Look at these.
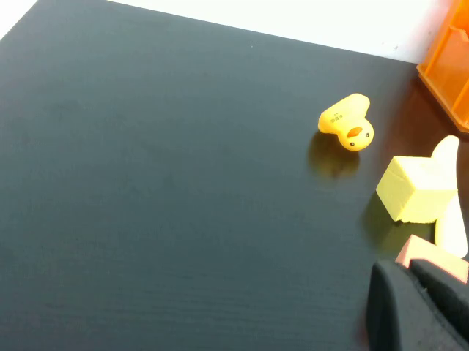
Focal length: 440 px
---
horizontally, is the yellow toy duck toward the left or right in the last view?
Right
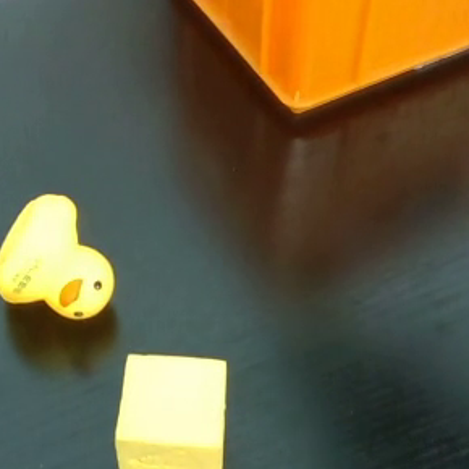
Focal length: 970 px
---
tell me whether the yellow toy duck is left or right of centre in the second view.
Left
